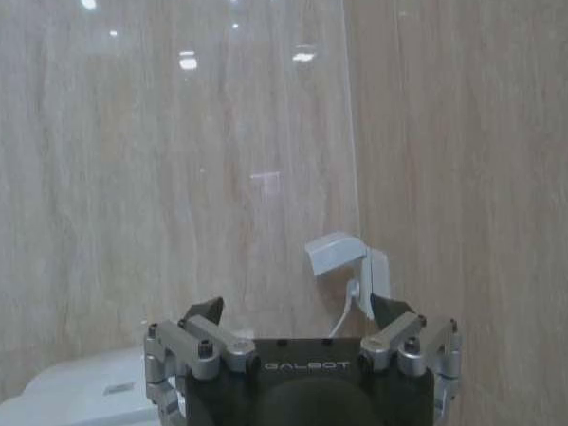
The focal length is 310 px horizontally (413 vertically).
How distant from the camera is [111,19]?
0.706 meters

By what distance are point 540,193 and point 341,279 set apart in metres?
0.448

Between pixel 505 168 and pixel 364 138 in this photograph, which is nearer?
pixel 505 168

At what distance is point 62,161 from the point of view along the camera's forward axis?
0.688m

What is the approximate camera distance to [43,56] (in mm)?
692

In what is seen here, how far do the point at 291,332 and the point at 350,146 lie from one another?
35.5 cm

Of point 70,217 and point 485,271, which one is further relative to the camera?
point 70,217

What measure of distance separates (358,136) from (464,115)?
1.138 feet

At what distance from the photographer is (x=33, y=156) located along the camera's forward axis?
0.683m

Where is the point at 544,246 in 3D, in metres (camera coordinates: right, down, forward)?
(0.254, 0.025, 0.294)

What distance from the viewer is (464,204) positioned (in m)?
0.409

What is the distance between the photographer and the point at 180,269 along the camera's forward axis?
0.695 metres

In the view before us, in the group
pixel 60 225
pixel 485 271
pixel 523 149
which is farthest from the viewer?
pixel 60 225

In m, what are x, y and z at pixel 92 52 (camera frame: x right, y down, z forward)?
(-0.438, -0.276, 0.701)

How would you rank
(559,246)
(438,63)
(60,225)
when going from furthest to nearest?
(60,225) → (438,63) → (559,246)

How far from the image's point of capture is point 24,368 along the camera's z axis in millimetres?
656

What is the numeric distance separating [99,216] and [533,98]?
2.535ft

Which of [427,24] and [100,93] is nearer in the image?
[427,24]

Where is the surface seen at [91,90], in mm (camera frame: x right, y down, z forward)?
(-438, -210, 698)

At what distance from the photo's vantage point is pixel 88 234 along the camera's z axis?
2.250ft

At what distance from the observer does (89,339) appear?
0.673m

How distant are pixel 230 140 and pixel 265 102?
10.5 cm

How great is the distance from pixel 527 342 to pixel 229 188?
0.567m
